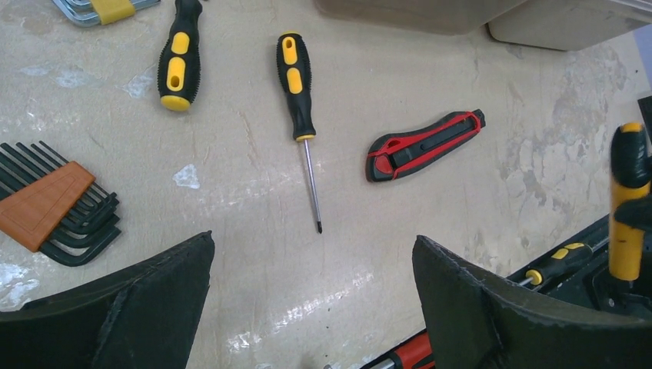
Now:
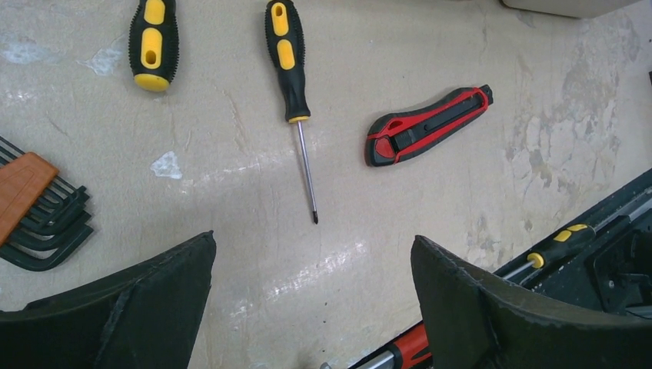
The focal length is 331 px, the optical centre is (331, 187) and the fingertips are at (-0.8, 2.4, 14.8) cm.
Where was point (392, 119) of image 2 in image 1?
[390, 139]
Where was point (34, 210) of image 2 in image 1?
[72, 211]
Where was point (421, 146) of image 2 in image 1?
[417, 164]
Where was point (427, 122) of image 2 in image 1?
[423, 142]
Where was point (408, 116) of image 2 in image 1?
[405, 136]
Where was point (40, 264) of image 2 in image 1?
[74, 260]
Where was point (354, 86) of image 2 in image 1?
[356, 109]
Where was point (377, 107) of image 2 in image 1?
[377, 128]
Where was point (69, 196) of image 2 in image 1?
[103, 200]
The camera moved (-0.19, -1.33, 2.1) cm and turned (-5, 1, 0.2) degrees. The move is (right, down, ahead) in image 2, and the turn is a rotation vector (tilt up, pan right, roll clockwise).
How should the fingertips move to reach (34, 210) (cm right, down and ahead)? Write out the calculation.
In image 1: (72, 211)
Lens distortion: small
Without the rotation = (72, 211) rotated by (5, -1, -0.2) degrees = (63, 183)
Shift in x = 63 − 34 = 29 px
Pixels from centre = 63 − 331 = -268 px
Depth = (focal length × move right − pixels from centre × move ahead) / shift = (331 × (-0.19) − (-268) × 2.1) / 29 = (-62.89 − (-562.8)) / 29 = 499.91 / 29 = 17.2 cm
Right of the camera ≈ -15.7 cm
Down from the camera ≈ 1.2 cm
Offset = (right, down, depth) − fingertips = (-15.7, 1.2, 17.2) − (-0.8, 2.4, 14.8) = (-14.9, -1.2, 2.4) cm
If I closed now, would that point be between the fingertips? no
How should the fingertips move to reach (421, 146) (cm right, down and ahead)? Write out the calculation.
In image 1: (417, 164)
Lens distortion: small, but the point shifts too little to triangulate reliably
Estimated depth ≈ 27.3 cm
Right of the camera = (x − centre x) × depth / focal length = (421 − 331) × 27.3 / 331 = 7.4 cm
Down from the camera = (y − centre y) × depth / focal length = (146 − 187) × 27.3 / 331 = -3.4 cm
Offset = (right, down, depth) − fingertips = (7.4, -3.4, 27.3) − (-0.8, 2.4, 14.8) = (8.2, -5.8, 12.5) cm
If I closed now, would that point be between the fingertips? no
